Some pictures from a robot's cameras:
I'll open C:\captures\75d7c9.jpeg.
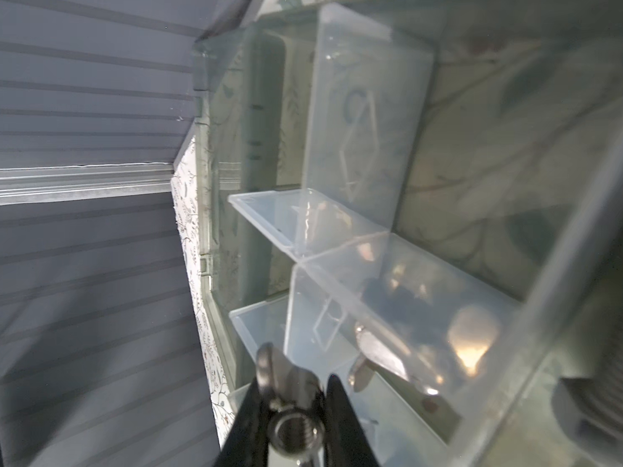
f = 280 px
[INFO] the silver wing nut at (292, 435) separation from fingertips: 18 millimetres.
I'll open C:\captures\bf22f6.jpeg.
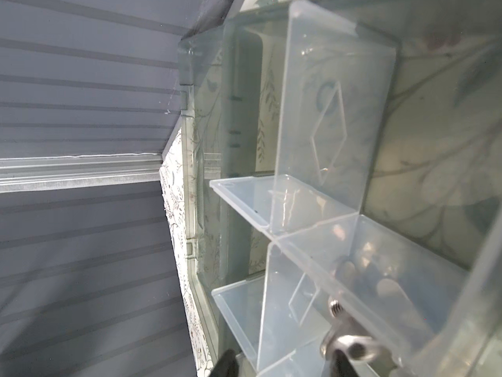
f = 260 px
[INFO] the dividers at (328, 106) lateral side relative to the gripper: Right.
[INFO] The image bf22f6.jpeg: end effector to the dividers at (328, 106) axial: 39 millimetres.
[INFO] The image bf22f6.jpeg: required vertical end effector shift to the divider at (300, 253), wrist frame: Up 34 millimetres.
